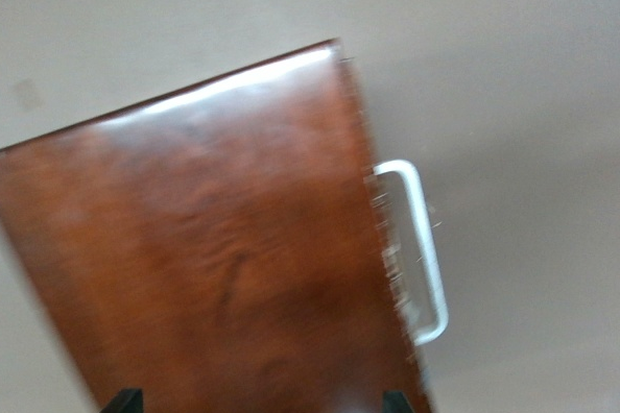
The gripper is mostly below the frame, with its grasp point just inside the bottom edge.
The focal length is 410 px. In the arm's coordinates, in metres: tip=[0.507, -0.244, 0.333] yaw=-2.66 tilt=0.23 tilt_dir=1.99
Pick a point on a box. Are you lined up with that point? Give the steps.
Box: at (213, 273)
Where the gripper would land: (276, 275)
Offset right in the picture: about -0.045 m
Offset up in the picture: about 0.002 m
Picture right, in the arm's axes = (cos(yaw), sin(yaw)) = (cos(-2.66), sin(-2.66)) = (-0.886, -0.463)
Picture up, in the arm's axes = (-sin(yaw), cos(yaw)) = (0.463, -0.886)
Move = offset right * picture right + offset up * picture up = -0.045 * (-0.886, -0.463) + 0.002 * (0.463, -0.886) = (0.041, 0.019) m
Goal = tip + move = (0.507, -0.244) + (0.041, 0.019) = (0.548, -0.225) m
Distance to move = sqrt(0.041^2 + 0.019^2) = 0.045 m
Lined up (within 0.02 m)? 0.045 >= 0.02, so no
